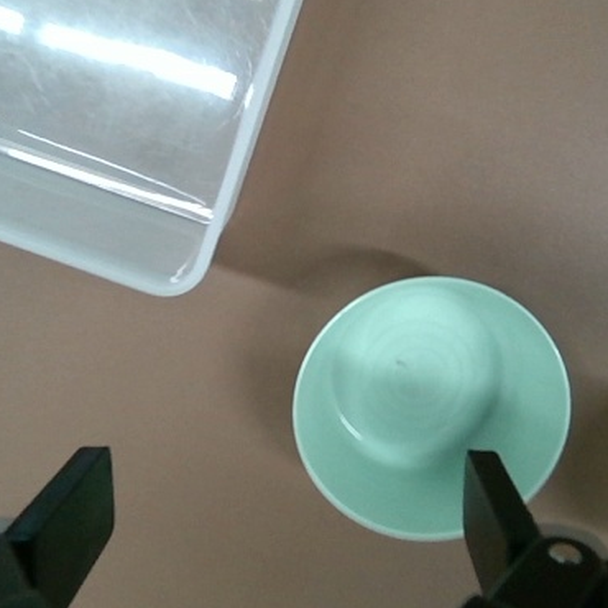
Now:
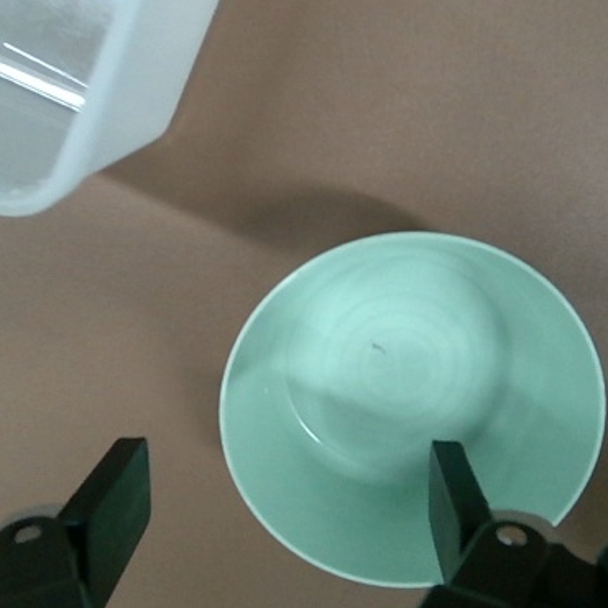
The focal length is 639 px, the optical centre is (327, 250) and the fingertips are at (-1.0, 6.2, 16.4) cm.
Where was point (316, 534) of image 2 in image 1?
[362, 502]
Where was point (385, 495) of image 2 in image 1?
[411, 474]
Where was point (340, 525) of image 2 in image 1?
[378, 495]
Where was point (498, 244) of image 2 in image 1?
[484, 279]
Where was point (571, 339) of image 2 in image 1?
[544, 352]
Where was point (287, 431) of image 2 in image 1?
[337, 433]
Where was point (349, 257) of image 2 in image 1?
[375, 298]
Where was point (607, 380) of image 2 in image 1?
[572, 378]
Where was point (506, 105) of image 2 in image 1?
[478, 176]
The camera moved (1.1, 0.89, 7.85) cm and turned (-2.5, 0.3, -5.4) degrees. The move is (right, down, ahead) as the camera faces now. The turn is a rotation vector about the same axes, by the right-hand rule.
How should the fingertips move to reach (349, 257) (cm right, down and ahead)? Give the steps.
Match in image 1: (375, 298)
Lens distortion: small, but the point shifts too little to triangulate reliably
Depth ≈ 21.5 cm
Right of the camera = (x - centre x) · depth / focal length = (349 - 327) · 21.5 / 639 = 0.7 cm
Down from the camera = (y - centre y) · depth / focal length = (257 - 250) · 21.5 / 639 = 0.2 cm
Offset = (right, down, depth) - fingertips = (0.7, 0.2, 21.5) - (-1.0, 6.2, 16.4) = (1.7, -6.0, 5.1) cm
Is that point where the fingertips would close? no
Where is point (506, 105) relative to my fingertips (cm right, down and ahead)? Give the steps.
Match in image 1: (478, 176)
Lens distortion: small
With the camera's turn undone = (478, 176) rotated by (2.5, -0.3, 5.4) degrees = (483, 162)
Parallax in y = 162 - 105 = 57 px
Pixels from centre = 162 - 250 = -88 px
Depth = (focal length · move down - pixels from centre · move ahead) / parallax = (639 · 0.89 - (-88) · 7.85) / 57 = (568.71 - (-690.8)) / 57 = 1259.51 / 57 = 22.1 cm
Right of the camera = (x - centre x) · depth / focal length = (506 - 327) · 22.1 / 639 = 6.2 cm
Down from the camera = (y - centre y) · depth / focal length = (105 - 250) · 22.1 / 639 = -5.0 cm
Offset = (right, down, depth) - fingertips = (6.2, -5.0, 22.1) - (-1.0, 6.2, 16.4) = (7.2, -11.2, 5.7) cm
Is that point where the fingertips would close? no
